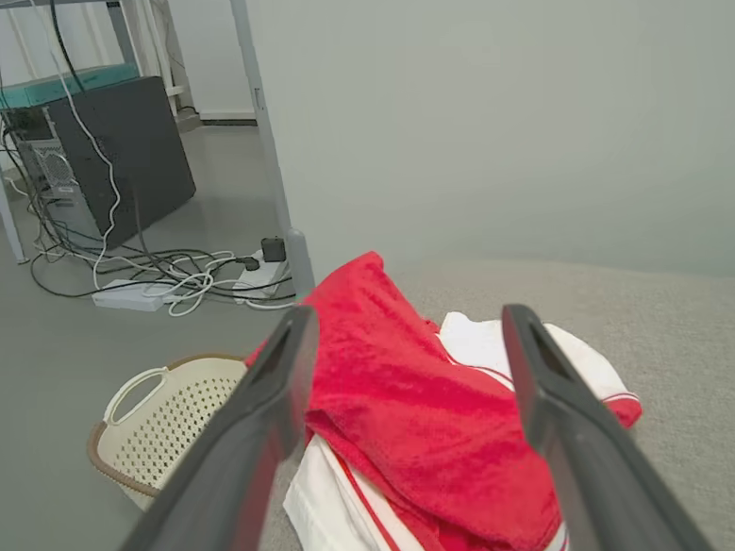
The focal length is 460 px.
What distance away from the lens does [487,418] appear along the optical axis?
0.846 ft

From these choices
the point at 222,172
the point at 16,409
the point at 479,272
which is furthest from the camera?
the point at 222,172

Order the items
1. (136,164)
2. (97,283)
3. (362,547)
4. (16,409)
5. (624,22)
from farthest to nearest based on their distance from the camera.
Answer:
1. (136,164)
2. (97,283)
3. (16,409)
4. (624,22)
5. (362,547)

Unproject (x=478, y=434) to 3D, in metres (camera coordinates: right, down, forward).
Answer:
(0.058, 0.084, 0.240)

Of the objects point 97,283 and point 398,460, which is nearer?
point 398,460

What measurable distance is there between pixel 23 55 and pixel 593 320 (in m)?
2.041

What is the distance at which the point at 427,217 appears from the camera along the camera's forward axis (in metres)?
0.786

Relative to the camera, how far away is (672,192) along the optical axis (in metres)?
0.619

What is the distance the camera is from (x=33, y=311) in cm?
135.0

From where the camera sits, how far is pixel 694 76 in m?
0.547

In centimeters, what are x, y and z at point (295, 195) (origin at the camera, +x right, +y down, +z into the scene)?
(-12.9, -14.4, 86.6)

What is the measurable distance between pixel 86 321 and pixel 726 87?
1430 millimetres

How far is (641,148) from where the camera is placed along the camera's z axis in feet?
1.999

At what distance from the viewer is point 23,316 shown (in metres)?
1.330

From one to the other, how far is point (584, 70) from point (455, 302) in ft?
1.307

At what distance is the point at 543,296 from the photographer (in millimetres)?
410

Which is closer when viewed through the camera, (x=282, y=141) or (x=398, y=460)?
(x=398, y=460)

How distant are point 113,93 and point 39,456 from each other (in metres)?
1.047

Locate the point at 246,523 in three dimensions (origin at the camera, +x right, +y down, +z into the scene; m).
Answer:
(-0.017, 0.036, 0.068)

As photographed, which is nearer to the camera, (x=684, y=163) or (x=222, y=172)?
(x=684, y=163)

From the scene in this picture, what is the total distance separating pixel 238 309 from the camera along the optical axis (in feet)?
3.960

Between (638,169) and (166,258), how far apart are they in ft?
4.377

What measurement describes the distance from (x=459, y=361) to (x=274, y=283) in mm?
983
